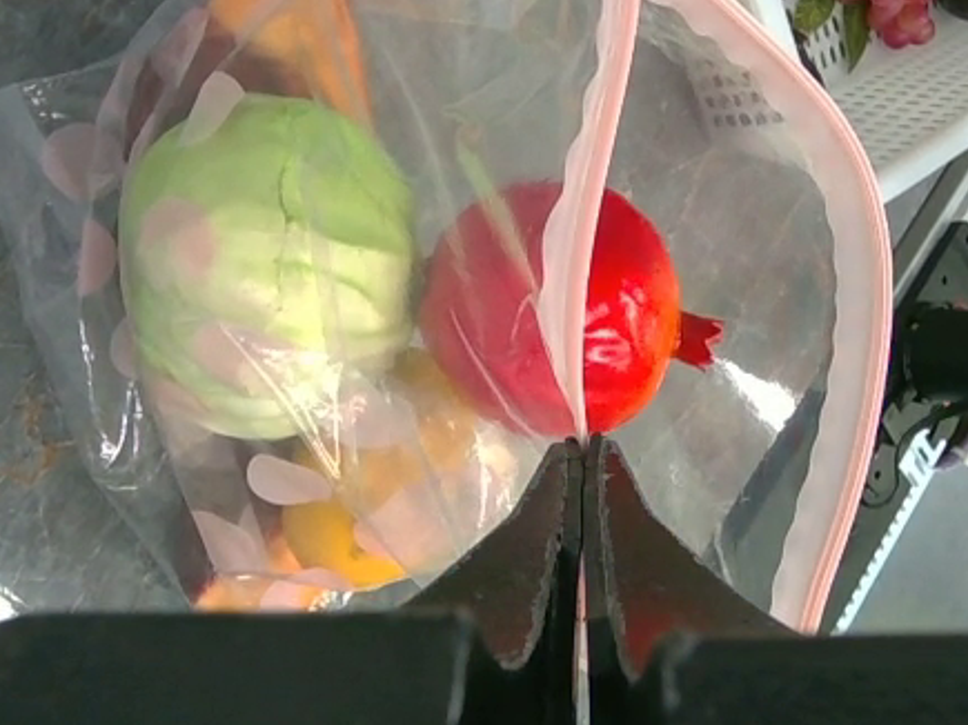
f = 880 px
Query: Does the green cabbage at x=270, y=259 fit in 7 centimetres of space side to side?
(1) Yes (2) No
Result: 2
Query: How far does the camera sit from the red apple at x=633, y=308?
(1) 24 centimetres (2) 104 centimetres (3) 50 centimetres
Result: 1
Query: depth of the green cabbage at x=270, y=259
(1) 33 centimetres (2) 47 centimetres (3) 23 centimetres
Result: 3
